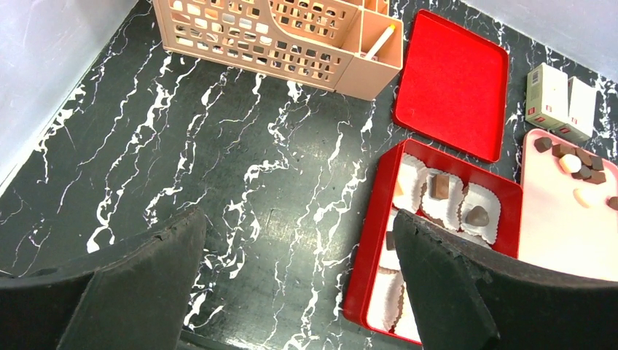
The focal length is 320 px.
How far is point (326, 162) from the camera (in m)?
0.454
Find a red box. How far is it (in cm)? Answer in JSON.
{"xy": [436, 160], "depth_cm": 45.5}
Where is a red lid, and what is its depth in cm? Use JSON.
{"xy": [451, 96], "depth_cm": 54.5}
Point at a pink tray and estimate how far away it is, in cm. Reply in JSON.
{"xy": [569, 232], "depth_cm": 52.6}
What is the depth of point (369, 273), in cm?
37.6
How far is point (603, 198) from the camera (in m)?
0.566
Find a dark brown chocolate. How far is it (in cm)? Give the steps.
Location: (439, 193)
Edge pixels: (439, 174), (439, 199)
Apparent size = 199 - 174 = 25 px
Actual size ≈ 3.7 cm
Distance from the camera = focal length × actual size / apparent size = 320 × 3.7 / 25 = 47.4 cm
